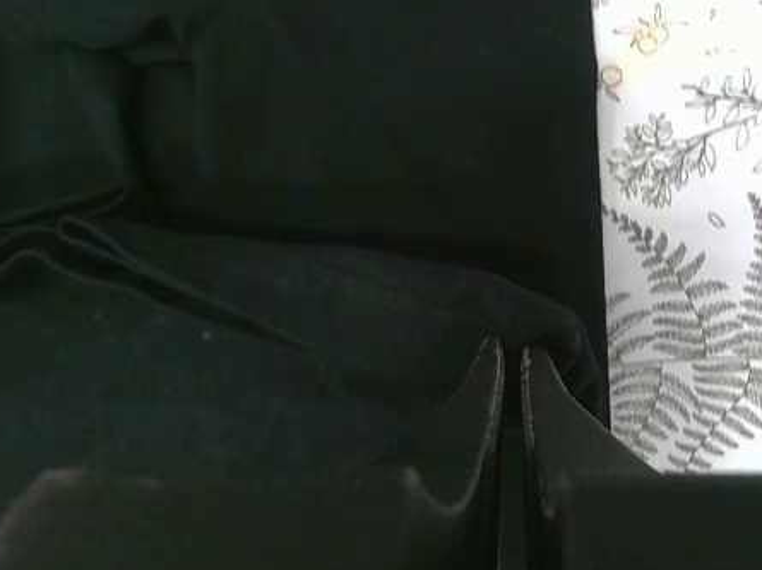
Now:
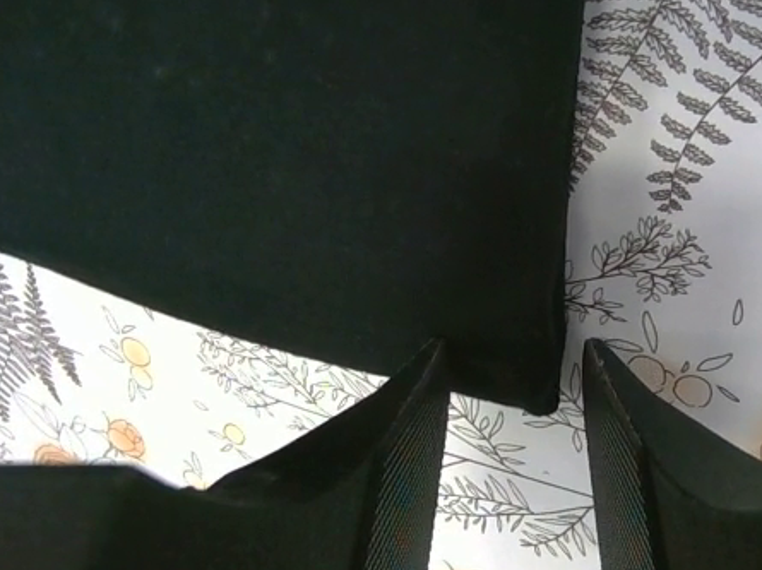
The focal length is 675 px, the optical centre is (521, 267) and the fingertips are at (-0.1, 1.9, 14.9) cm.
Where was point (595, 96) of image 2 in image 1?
[624, 447]
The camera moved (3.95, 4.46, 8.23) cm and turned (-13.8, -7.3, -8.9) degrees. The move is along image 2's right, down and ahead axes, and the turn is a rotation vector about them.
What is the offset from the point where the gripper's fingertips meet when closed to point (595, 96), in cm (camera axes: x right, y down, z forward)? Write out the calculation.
In image 1: (624, 447)
Lens distortion: small
With the camera's turn undone = (624, 447) rotated by (13.8, 7.3, 8.9) degrees = (692, 303)
Shift in y = 303 - 96 = 207 px
Pixels from centre = 303 - 267 = 36 px
Depth = (focal length * move down - pixels from centre * move ahead) / shift = (675 * 4.46 - 36 * 8.23) / 207 = (3010.5 - 296.28) / 207 = 2714.22 / 207 = 13.1 cm
Right of the camera = (x - centre x) * depth / focal length = (595 - 521) * 13.1 / 675 = 1.4 cm
Down from the camera = (y - centre y) * depth / focal length = (96 - 267) * 13.1 / 675 = -3.3 cm
Offset = (right, down, depth) - fingertips = (1.4, -3.3, 13.1) - (-0.1, 1.9, 14.9) = (1.5, -5.2, -1.8) cm
Between the fingers? no
